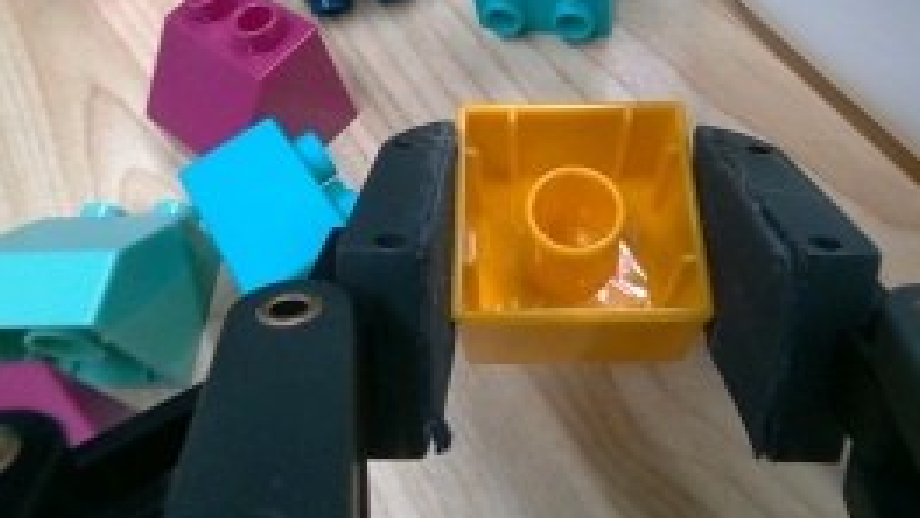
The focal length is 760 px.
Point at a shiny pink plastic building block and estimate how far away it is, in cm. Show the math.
Pixel: (243, 68)
Opposite edges: (161, 36), (338, 136)
Apparent span = √((338 − 161)² + (136 − 36)²) = 203 px
Real span ≈ 4.1 cm
Depth = focal length × real span / apparent span = 760 × 4.1 / 203 = 15.3 cm
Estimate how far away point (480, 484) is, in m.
0.126
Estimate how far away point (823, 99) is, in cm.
16.0
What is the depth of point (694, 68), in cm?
16.8
